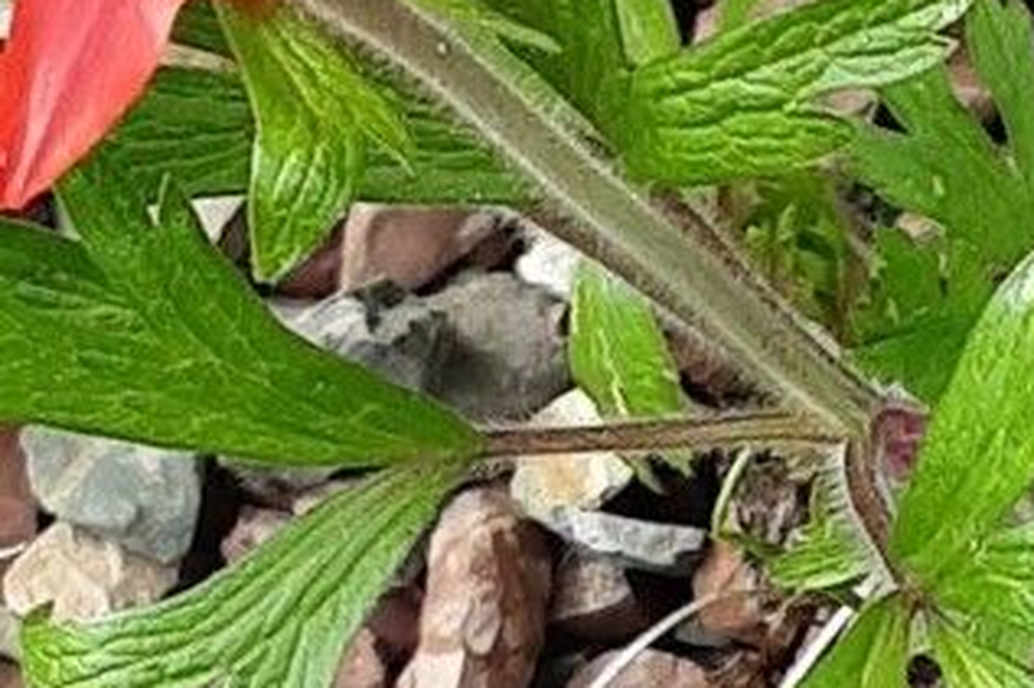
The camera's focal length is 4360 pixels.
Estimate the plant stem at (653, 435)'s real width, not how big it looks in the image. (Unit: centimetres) 0.3
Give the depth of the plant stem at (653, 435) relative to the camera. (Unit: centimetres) 38.0
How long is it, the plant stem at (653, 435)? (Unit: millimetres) 30
